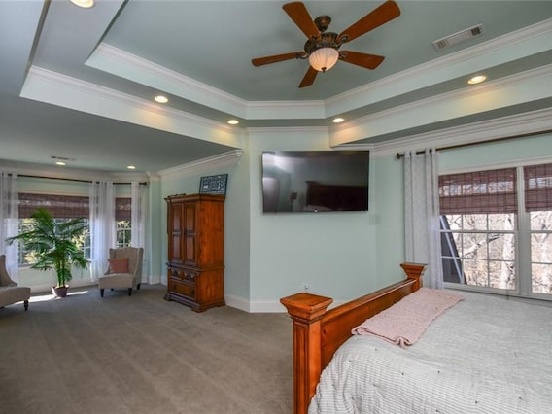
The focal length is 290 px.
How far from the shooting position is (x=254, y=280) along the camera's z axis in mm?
4330

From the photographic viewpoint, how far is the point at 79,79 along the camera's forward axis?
2731 millimetres

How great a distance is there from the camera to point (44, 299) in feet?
16.8

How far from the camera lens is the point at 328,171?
4.04m

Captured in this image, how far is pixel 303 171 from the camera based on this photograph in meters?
4.06

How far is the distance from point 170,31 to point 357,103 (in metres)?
2.18

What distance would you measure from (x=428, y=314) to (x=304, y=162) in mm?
2503

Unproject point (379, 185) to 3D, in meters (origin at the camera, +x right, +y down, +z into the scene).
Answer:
(1.48, -0.31, 4.25)

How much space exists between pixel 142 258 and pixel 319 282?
378 cm

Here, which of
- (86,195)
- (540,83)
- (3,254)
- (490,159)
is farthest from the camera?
(86,195)

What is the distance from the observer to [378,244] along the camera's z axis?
4.24m

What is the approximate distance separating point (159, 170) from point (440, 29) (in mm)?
5522

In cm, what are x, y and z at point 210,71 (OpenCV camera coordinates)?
(-69, -142, 303)

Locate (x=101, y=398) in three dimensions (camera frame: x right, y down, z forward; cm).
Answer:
(-138, 152, 226)

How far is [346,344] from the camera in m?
1.63

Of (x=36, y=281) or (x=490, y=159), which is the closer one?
(x=490, y=159)

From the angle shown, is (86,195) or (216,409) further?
(86,195)

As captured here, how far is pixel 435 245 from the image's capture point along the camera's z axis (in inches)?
144

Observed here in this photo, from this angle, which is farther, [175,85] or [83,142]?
[83,142]

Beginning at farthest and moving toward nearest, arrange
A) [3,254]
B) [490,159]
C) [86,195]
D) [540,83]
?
1. [86,195]
2. [3,254]
3. [490,159]
4. [540,83]

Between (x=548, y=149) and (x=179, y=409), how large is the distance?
4184 mm

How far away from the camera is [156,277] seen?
6.52 meters

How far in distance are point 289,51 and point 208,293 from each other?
3523 mm
